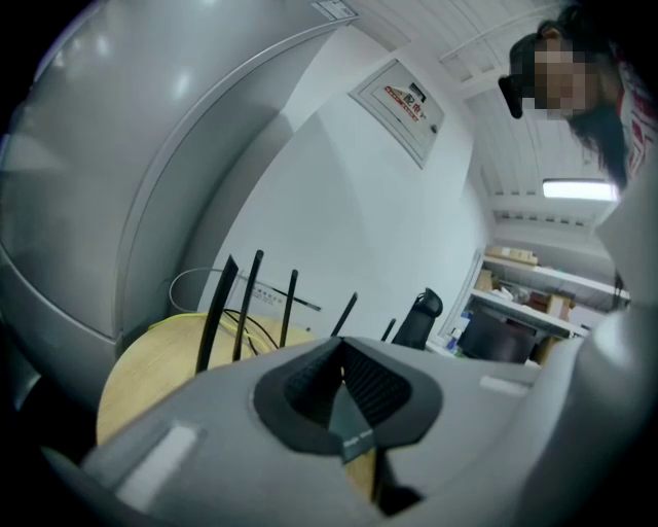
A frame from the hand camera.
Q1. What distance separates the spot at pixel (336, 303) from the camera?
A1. 0.560 m

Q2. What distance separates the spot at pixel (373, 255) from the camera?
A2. 0.571 m

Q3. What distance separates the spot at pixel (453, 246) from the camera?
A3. 0.995 m

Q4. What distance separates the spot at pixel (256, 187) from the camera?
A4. 0.394 m

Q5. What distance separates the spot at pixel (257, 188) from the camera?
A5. 0.396 m

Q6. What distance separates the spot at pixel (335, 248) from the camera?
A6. 0.513 m

